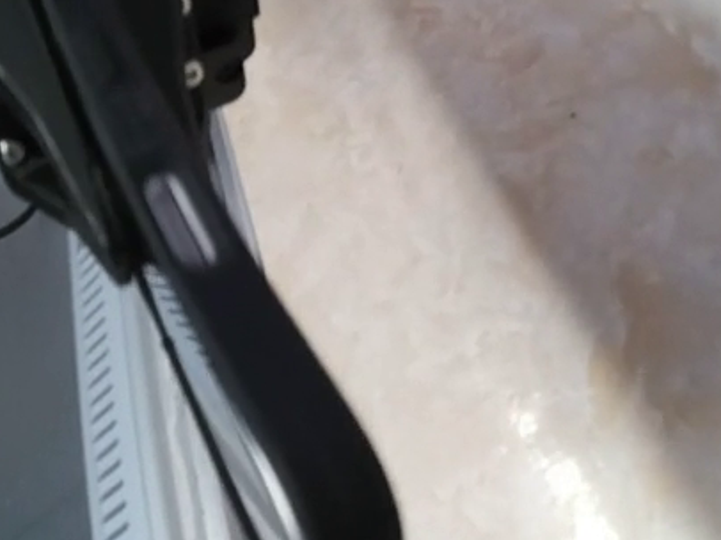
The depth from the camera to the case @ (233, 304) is 10.7 centimeters.
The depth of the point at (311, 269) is 36.9 centimeters.
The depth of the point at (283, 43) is 45.0 centimeters.
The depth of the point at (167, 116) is 13.3 centimeters.
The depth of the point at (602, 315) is 27.2 centimeters.
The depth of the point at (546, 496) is 26.2 centimeters.
